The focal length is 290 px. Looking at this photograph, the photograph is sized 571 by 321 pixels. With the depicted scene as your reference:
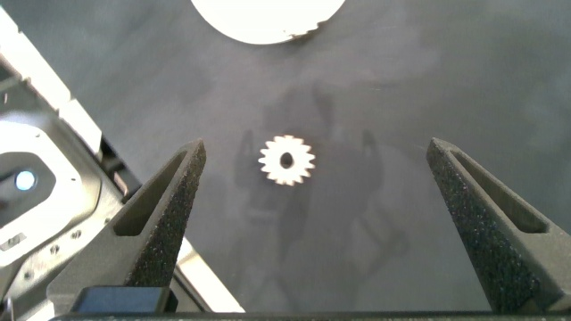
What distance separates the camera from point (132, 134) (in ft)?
0.888

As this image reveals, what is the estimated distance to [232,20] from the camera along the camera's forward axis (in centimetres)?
23.7

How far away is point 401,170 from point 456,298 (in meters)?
0.140

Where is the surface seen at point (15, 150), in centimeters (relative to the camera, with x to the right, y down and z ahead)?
(-30.7, -1.2, 32.3)

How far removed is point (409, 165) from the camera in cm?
25.5

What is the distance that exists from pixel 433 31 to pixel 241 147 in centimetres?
18.7

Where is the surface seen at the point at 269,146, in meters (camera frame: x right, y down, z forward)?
(-0.016, -0.012, 0.237)

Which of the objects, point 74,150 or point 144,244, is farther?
point 74,150

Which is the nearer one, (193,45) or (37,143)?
(193,45)

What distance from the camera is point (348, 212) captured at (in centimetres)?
26.8

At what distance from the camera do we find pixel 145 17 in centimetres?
24.9

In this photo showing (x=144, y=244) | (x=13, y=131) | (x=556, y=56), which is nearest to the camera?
(x=144, y=244)

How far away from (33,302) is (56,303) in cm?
38.1

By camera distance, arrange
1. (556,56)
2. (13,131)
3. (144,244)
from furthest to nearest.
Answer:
(13,131), (556,56), (144,244)

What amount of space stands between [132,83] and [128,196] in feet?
0.522

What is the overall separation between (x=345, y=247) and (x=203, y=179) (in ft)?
0.489

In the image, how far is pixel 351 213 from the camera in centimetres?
26.8

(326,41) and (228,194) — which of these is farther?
(228,194)

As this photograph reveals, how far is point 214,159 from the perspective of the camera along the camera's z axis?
26.9 centimetres

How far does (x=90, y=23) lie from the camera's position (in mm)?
252

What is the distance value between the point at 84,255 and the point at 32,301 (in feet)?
1.243

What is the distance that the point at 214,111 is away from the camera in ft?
0.854

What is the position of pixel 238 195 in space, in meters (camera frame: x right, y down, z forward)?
(-0.048, 0.033, 0.273)
